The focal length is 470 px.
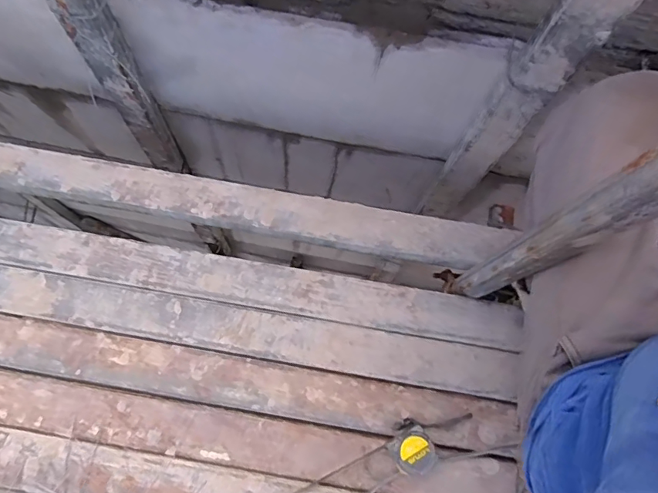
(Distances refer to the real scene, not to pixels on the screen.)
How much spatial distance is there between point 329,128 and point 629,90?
1.974 feet

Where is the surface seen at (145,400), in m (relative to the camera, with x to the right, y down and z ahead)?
(-0.290, 0.241, 0.736)

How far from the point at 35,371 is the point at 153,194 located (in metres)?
0.343

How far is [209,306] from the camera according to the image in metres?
0.785

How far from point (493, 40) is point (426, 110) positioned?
167 mm

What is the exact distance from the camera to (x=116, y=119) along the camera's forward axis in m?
1.221

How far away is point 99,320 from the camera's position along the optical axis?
76.6 cm

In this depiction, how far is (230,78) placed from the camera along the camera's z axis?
0.922 meters

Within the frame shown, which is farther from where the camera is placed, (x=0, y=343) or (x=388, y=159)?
(x=388, y=159)

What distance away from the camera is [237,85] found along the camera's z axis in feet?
3.070

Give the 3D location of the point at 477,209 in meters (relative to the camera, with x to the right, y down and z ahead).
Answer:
(0.396, -0.100, 1.273)

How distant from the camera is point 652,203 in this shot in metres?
0.361

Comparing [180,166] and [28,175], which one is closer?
[28,175]

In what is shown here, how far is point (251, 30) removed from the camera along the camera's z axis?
786mm

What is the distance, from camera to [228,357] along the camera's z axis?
2.498 ft

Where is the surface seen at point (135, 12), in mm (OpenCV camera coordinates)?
(-342, -413, 794)

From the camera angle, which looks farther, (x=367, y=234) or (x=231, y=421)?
(x=367, y=234)

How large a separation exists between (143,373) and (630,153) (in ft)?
2.386

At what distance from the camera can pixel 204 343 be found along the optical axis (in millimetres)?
767

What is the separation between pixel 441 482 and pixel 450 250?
0.365 m

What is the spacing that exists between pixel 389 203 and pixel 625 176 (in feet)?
3.187

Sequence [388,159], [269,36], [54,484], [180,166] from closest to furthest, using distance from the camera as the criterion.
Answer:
[54,484] → [269,36] → [388,159] → [180,166]

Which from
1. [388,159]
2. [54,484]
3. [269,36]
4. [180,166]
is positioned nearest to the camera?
[54,484]
